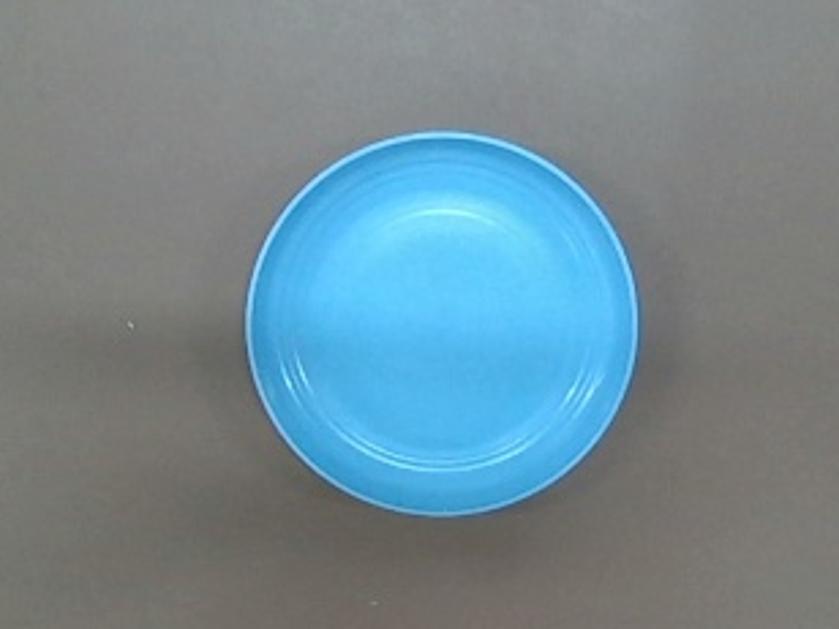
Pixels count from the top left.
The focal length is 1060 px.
For the blue plate at x=445, y=325, is its width over 30 centimetres?
No.
